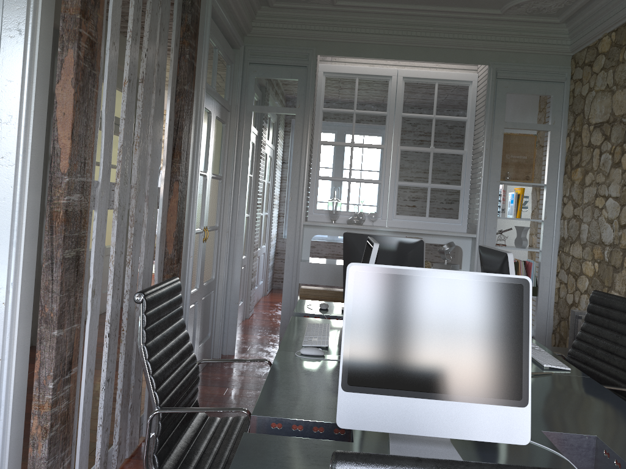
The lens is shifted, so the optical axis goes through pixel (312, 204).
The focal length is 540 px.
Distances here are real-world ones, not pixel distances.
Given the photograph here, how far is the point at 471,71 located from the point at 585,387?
352 cm

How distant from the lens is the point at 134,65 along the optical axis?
2449mm

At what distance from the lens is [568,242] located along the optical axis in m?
4.40

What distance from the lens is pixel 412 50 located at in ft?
15.3

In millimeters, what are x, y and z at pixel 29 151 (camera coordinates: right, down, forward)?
(-1125, -208, 2144)

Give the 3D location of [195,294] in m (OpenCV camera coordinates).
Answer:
(-0.84, 0.64, 3.87)

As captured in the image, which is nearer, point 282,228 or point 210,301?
point 210,301

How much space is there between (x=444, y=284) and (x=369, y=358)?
0.89 ft

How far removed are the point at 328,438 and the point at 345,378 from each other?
31 centimetres

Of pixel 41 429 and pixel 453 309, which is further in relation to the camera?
pixel 41 429

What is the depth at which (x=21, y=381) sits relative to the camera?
2.19 m

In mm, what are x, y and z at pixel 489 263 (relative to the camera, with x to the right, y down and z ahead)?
(839, 282, 2575)

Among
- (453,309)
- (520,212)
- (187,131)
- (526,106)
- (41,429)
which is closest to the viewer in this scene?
(453,309)

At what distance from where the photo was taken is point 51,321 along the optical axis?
183cm

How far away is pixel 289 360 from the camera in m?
2.16

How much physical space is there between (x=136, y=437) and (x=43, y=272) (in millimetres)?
1413

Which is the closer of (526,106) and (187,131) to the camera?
(187,131)

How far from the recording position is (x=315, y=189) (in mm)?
5041

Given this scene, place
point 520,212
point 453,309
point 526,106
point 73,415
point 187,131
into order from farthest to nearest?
point 526,106, point 520,212, point 187,131, point 73,415, point 453,309

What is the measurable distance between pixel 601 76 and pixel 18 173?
12.8ft

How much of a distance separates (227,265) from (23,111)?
2.66 meters

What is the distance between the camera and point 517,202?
473 cm

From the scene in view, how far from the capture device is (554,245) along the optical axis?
15.0 ft
